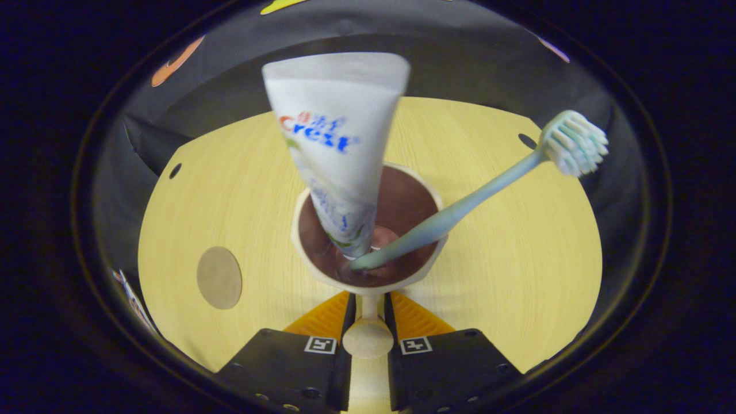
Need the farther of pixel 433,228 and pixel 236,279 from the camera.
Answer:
Pixel 236,279.
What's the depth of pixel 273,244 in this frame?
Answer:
Approximately 182 mm.
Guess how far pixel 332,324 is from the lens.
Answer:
Approximately 86 mm.
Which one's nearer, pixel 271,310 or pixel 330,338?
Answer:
Pixel 330,338.
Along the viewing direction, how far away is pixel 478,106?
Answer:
Approximately 302 mm.
